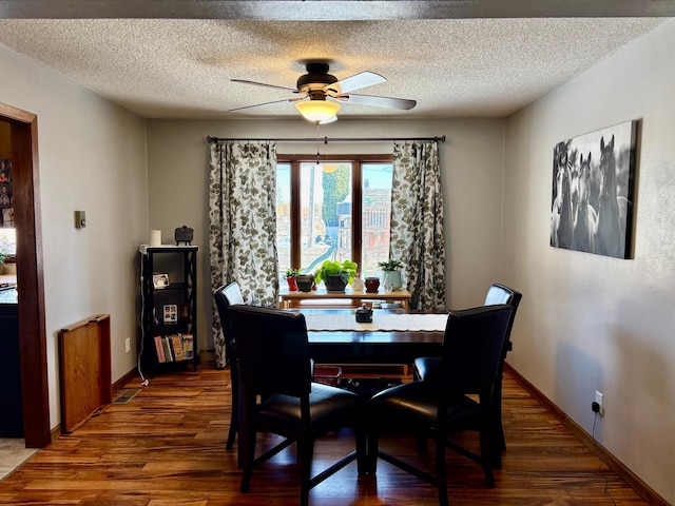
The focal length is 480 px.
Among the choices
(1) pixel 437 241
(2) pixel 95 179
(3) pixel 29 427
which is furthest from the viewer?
(1) pixel 437 241

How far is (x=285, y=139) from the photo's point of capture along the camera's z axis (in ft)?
15.1

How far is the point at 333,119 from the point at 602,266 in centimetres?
183

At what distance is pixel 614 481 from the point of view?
256 cm

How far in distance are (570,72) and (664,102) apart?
90cm

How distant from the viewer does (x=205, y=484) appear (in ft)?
8.34

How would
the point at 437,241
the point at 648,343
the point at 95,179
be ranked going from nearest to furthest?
the point at 648,343, the point at 95,179, the point at 437,241

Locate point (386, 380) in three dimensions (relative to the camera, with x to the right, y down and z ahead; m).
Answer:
(0.35, 0.90, 3.40)

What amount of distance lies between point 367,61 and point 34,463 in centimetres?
303

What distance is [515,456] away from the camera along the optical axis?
282 cm

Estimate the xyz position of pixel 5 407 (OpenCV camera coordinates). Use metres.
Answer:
(-2.09, 0.97, 3.03)

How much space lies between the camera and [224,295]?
2.80 meters

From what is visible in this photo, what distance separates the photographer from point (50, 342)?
9.80 feet

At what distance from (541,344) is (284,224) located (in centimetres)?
254

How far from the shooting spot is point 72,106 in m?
3.28

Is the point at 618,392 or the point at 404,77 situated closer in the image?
the point at 618,392

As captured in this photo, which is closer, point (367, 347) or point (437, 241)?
point (367, 347)

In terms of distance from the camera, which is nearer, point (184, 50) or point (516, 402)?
point (184, 50)

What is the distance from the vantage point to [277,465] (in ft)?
8.97

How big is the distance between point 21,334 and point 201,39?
79.9 inches

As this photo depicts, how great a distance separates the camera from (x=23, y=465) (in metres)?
2.74

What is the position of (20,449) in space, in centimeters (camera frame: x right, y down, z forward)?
(-192, 119, 291)

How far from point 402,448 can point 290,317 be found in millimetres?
1329
